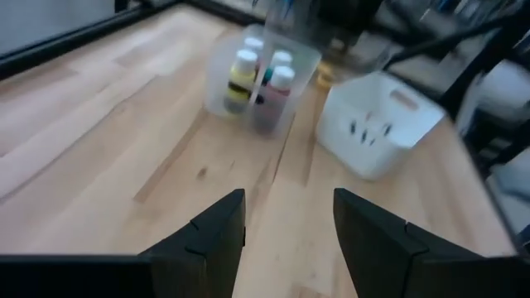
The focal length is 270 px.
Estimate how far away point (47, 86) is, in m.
0.347
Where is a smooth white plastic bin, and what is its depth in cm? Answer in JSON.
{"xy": [373, 103], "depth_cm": 51.9}
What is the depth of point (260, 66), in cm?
36.2
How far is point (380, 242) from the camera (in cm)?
7.1
